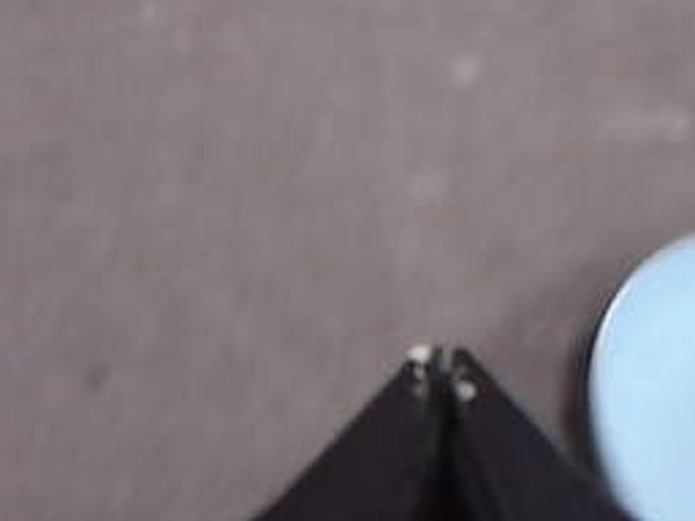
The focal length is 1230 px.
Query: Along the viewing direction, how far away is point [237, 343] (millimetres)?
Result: Around 336 mm
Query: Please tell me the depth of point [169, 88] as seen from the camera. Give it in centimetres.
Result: Around 43.0 cm
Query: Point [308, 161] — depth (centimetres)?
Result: Around 41.2 cm
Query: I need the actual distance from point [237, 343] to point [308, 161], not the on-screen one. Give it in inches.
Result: Around 3.7 in
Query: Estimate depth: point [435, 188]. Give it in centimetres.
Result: Around 41.4 cm
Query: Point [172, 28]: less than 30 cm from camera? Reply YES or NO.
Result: NO
